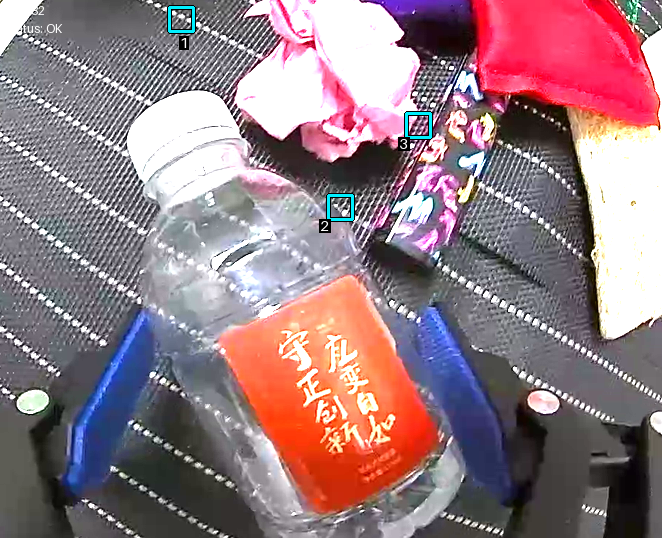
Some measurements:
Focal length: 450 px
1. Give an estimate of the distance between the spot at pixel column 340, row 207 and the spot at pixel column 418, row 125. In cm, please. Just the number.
4.3
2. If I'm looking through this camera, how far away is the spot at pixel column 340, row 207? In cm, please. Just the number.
15.5
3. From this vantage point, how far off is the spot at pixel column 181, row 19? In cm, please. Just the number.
14.9
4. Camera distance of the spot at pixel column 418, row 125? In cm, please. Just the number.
16.0
